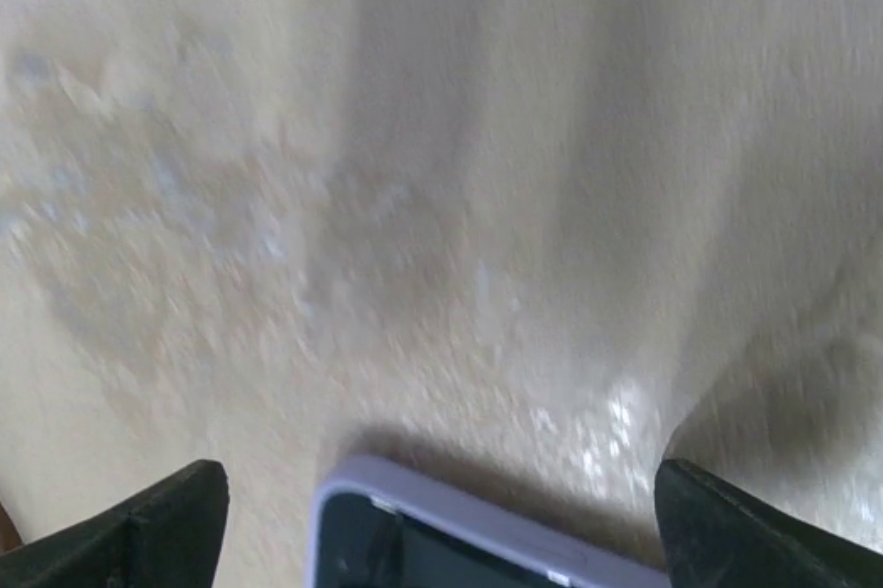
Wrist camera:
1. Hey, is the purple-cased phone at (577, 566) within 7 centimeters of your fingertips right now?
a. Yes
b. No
a
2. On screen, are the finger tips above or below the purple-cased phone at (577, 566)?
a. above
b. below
a
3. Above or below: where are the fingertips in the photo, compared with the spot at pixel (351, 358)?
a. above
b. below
b
